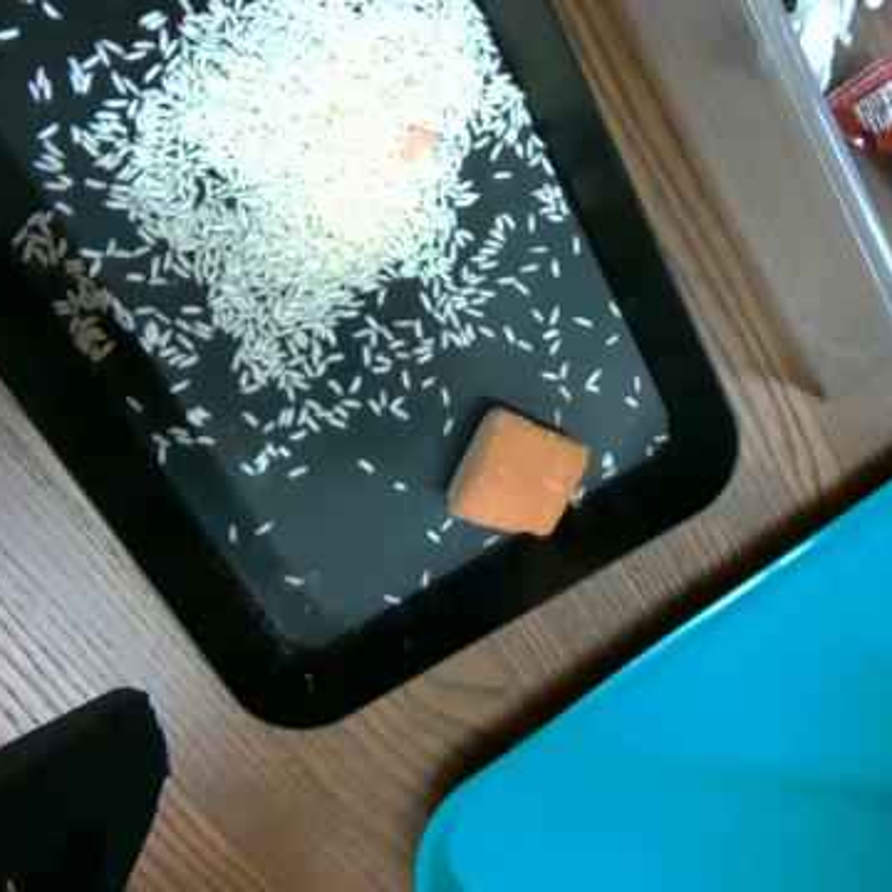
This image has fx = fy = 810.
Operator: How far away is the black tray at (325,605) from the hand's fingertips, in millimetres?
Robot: 214 millimetres
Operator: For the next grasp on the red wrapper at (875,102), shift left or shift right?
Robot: right
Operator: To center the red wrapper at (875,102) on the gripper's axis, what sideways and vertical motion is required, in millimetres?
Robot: 115 millimetres to the right, 58 millimetres up
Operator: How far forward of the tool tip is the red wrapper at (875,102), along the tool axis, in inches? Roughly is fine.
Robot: 9 inches
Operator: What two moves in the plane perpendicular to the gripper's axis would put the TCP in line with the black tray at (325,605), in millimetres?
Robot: 80 millimetres to the left, 108 millimetres down
